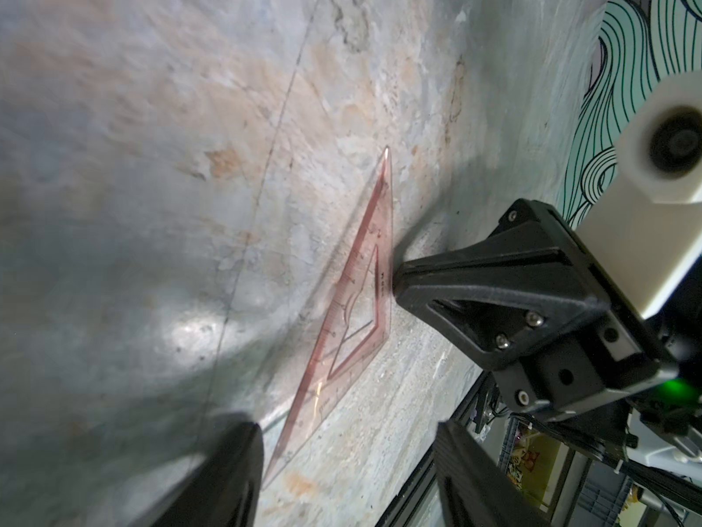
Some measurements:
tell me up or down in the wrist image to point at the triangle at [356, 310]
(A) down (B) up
B
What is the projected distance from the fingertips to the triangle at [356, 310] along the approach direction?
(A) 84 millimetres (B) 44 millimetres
B
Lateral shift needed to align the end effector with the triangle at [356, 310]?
right: 3 millimetres
